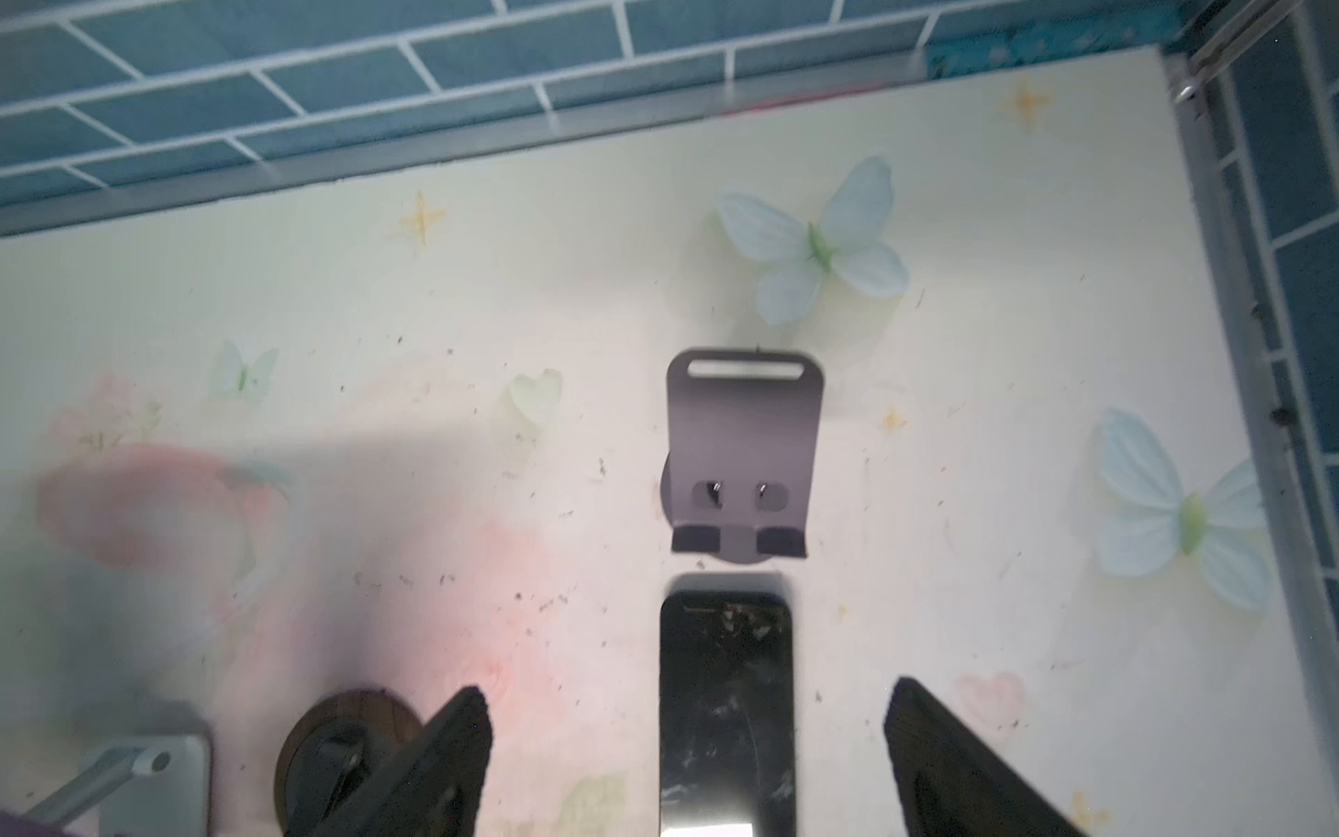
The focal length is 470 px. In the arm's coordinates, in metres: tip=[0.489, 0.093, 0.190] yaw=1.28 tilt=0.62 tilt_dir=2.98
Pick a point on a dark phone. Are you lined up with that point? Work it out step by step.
Dark phone: at (727, 681)
Going straight down, the gripper lands at: (705, 580)
Offset right in the image ~ 0.012 m
Offset up in the image ~ -0.048 m
Image right, in the arm's axes = (cos(yaw), sin(yaw)) = (cos(1.28), sin(1.28)) = (0.287, 0.958)
Image up, in the arm's axes = (-sin(yaw), cos(yaw)) = (-0.958, 0.287)
Move = offset right * image right + offset up * image up = 0.012 * (0.287, 0.958) + (-0.048) * (-0.958, 0.287) = (0.049, -0.002) m
Target = tip + move = (0.489, 0.093) + (0.049, -0.002) = (0.538, 0.091) m
Length of the move = sqrt(0.049**2 + (-0.002)**2) = 0.049 m
Lined up (within 0.02 m)? 0.049 >= 0.02, so no
